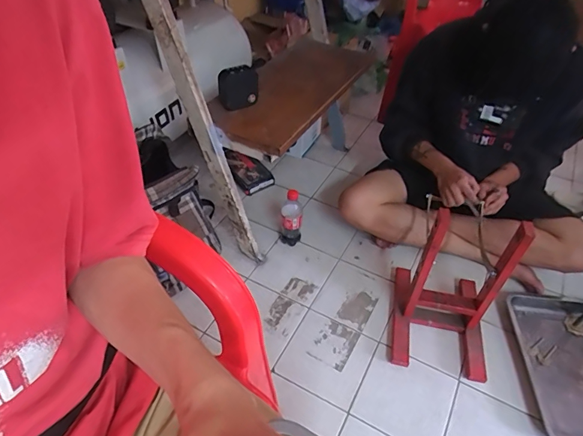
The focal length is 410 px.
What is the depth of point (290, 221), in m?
1.210
